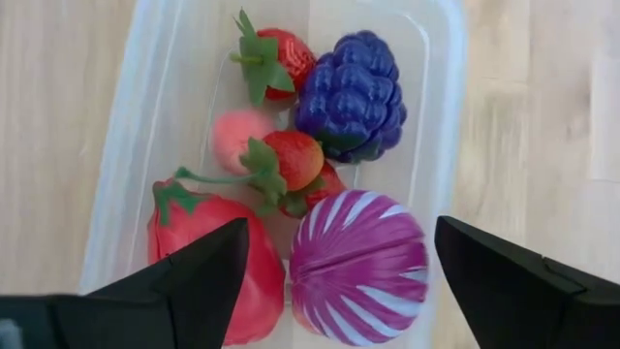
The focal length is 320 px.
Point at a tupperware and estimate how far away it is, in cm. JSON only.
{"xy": [181, 85], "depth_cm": 15.5}
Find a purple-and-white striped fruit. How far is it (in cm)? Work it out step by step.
Pixel: (358, 255)
Edges: (291, 268), (426, 268)
Apparent size = 426 − 291 = 135 px
Physical size ≈ 4.5 cm
Depth = focal length × physical size ÷ apparent size = 320 × 4.5 ÷ 135 = 10.7 cm
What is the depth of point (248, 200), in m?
0.154
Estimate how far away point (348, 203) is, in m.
0.109
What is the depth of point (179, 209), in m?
0.115
